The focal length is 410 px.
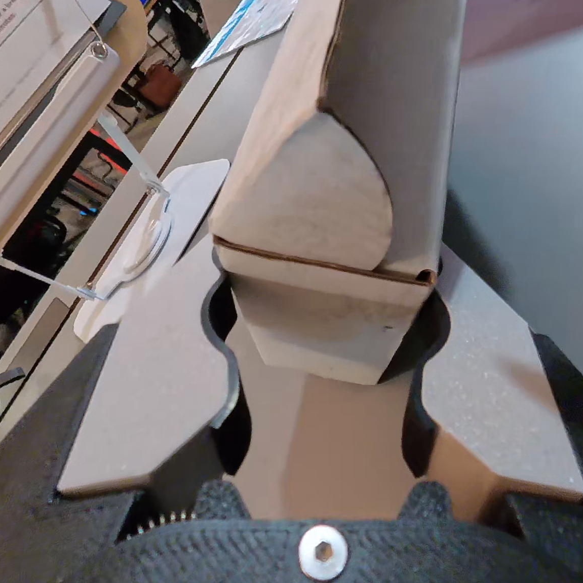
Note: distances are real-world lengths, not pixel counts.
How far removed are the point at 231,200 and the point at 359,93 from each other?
0.05 m

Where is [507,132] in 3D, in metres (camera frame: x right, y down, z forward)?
(0.111, -0.082, 0.195)

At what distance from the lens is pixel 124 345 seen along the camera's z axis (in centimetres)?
9.0

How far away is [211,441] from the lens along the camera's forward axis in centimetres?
7.1

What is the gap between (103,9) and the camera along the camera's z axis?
1.072 ft

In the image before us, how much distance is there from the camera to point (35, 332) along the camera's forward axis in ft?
1.97

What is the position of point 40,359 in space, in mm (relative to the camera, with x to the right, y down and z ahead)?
(-302, 80, 535)

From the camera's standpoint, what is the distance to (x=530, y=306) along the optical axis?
15.0 centimetres

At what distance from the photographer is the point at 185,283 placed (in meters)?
0.11

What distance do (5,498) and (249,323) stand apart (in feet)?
0.25

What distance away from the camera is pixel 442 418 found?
7.0cm

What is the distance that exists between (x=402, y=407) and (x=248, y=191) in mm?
120

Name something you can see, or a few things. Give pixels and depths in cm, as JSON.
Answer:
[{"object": "brown cardboard box", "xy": [311, 190], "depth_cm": 8.4}, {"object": "box lid", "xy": [376, 10], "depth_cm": 12.3}, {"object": "pale cardboard mailer box", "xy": [318, 131], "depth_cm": 7.4}, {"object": "wooden stand", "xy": [122, 7], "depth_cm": 33.2}]

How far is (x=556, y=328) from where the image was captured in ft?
0.46
